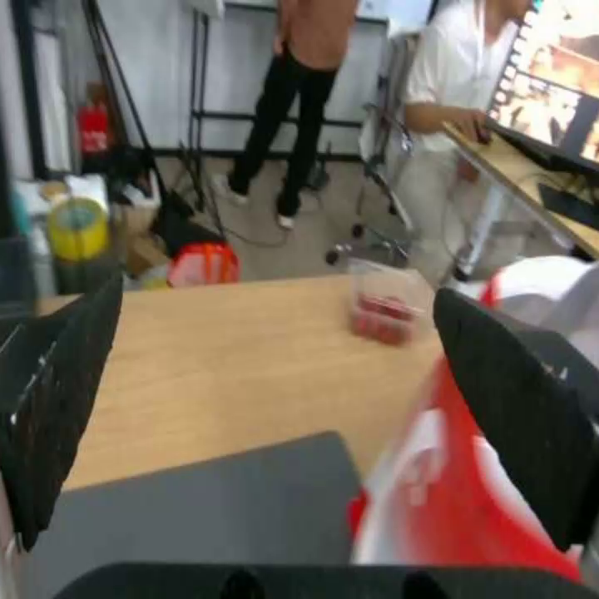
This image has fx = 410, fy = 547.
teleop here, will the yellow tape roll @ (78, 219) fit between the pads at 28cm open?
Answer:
yes
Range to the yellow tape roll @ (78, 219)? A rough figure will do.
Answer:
92cm from the camera.
